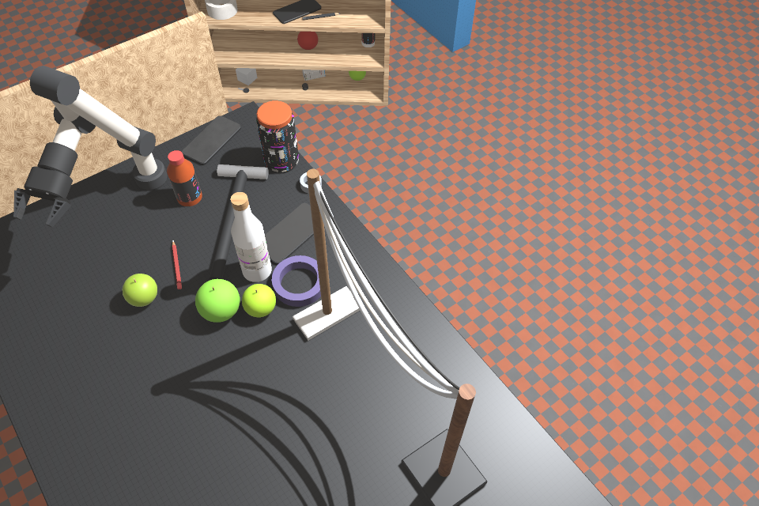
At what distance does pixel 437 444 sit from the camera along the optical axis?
117.4cm

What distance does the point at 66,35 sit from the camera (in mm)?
2820

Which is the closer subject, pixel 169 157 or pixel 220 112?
pixel 169 157

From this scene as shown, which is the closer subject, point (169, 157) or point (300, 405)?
point (300, 405)

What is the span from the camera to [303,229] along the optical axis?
144.3 cm

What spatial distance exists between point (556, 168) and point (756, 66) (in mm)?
1062

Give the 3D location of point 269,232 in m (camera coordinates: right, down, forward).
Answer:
(-0.232, -0.044, 1.438)

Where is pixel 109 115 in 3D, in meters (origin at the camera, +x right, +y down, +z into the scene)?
(-0.515, -0.263, 1.293)

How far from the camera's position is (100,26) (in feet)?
9.367

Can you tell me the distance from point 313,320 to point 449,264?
95.2 centimetres

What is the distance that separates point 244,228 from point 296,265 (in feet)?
0.572

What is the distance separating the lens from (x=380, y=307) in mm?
1017

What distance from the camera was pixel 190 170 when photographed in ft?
4.650

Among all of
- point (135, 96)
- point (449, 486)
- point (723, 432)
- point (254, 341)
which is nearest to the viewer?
point (449, 486)

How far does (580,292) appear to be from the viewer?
2135 millimetres

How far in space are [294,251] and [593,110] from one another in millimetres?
1641

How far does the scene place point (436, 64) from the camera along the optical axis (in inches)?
107.92

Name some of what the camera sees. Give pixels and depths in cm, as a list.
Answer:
- jar (277, 136): 144.5 cm
